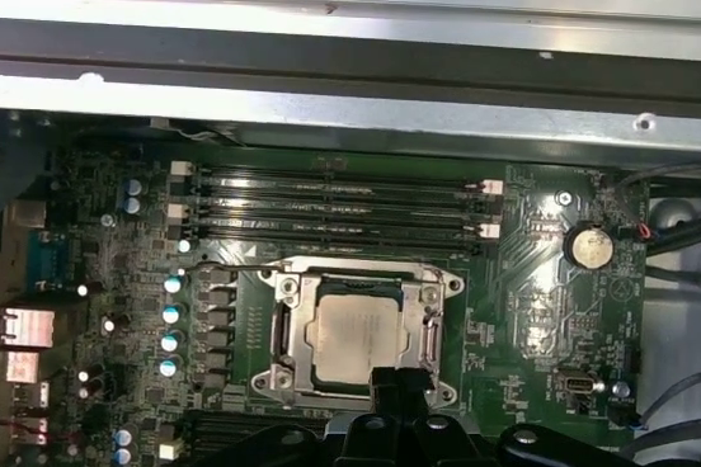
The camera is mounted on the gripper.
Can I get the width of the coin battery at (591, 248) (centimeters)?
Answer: 2.4
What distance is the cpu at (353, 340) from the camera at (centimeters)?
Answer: 24.8
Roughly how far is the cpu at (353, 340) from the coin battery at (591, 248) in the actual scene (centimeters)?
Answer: 12.6
